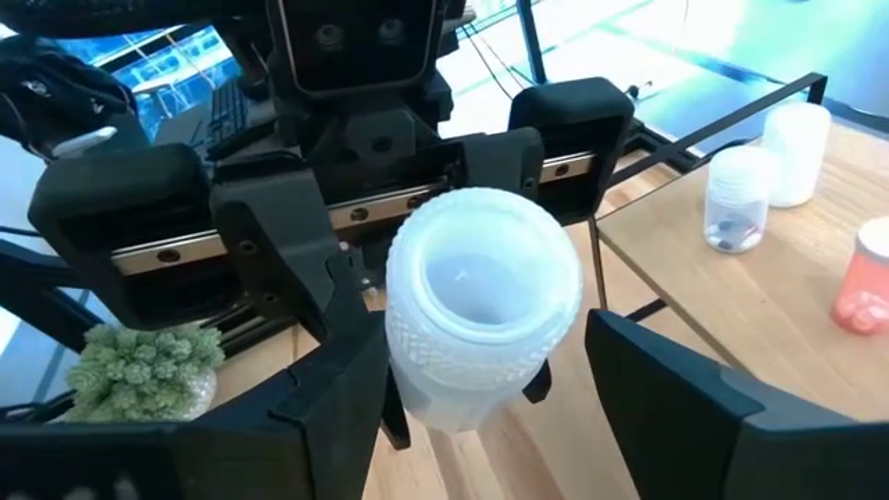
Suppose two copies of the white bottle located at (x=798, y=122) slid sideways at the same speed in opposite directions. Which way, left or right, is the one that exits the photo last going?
left

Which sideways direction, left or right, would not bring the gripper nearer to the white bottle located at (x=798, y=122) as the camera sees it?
left

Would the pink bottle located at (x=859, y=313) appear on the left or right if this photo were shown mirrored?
left

